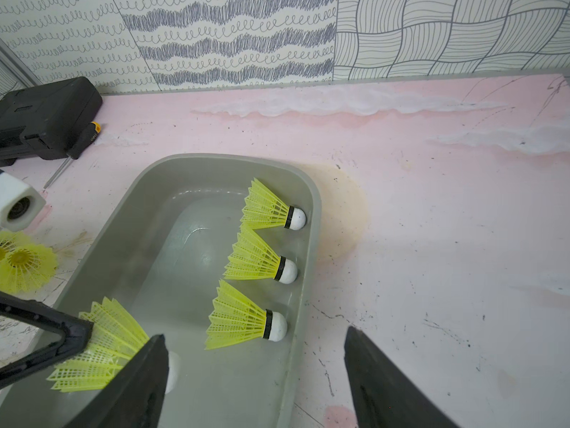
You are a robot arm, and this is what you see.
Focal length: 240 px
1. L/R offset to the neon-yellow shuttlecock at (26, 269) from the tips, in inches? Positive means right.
-13.7
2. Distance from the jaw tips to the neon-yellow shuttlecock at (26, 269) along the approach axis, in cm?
21.9
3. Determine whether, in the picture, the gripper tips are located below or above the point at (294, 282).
below
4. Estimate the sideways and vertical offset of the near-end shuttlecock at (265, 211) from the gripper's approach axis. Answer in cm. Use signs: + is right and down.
[1.2, 4.3]
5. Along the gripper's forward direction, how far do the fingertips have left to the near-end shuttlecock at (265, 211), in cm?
19.4
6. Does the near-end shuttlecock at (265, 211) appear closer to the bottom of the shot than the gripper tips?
no
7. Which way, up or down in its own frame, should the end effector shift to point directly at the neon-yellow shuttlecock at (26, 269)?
down
